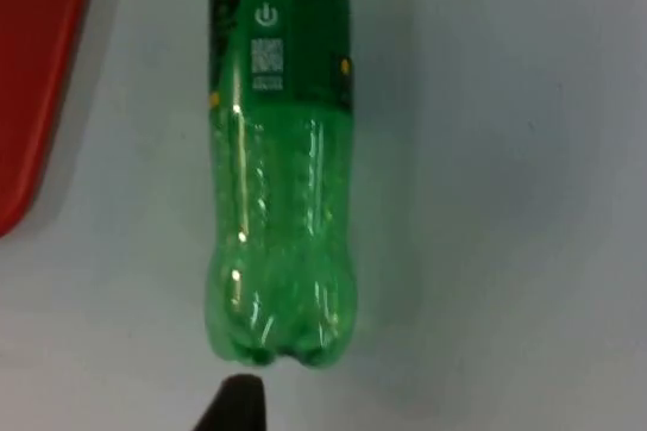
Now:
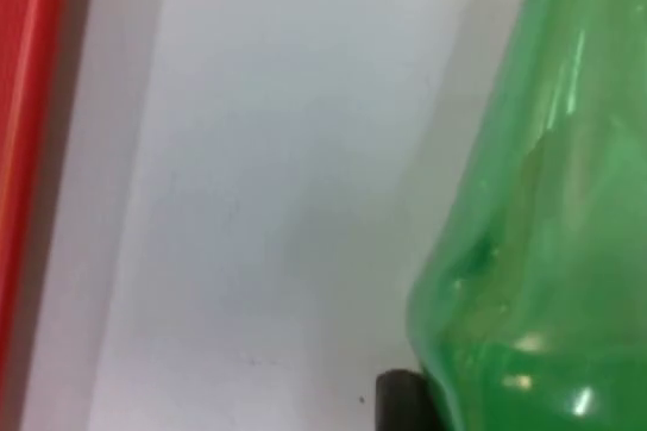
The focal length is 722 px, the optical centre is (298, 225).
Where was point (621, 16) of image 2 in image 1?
out of view
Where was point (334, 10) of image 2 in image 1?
out of view
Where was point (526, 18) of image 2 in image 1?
out of view
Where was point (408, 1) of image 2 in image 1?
out of view
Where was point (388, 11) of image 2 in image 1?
out of view
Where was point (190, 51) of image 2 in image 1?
out of view
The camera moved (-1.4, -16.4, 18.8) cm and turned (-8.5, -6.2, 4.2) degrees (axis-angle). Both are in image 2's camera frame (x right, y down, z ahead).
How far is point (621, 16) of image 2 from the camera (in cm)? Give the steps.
Match in image 1: out of view, so can't triangulate
Depth by eye ≈ 12.0 cm
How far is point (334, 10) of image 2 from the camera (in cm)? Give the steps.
Match in image 1: out of view, so can't triangulate
Depth by eye ≈ 12.7 cm
